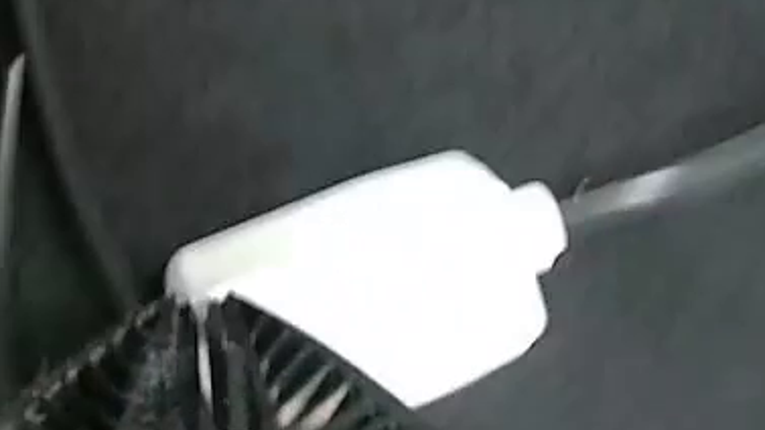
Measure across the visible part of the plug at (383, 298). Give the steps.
Real size: about 3.8 cm
Edge pixels: (338, 186), (425, 402)
Size in the image = sqrt((425 - 338)^2 + (402 - 186)^2) = 233 px
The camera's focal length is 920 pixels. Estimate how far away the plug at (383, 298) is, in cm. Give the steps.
Depth = focal length * real size / size in the image = 920 * 3.8 / 233 = 15.0 cm
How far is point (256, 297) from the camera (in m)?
0.135
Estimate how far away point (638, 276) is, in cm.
17.4
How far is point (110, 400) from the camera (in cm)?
11.0
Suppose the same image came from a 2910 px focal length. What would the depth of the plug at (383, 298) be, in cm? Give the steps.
Depth = focal length * real size / size in the image = 2910 * 3.8 / 233 = 47.5 cm
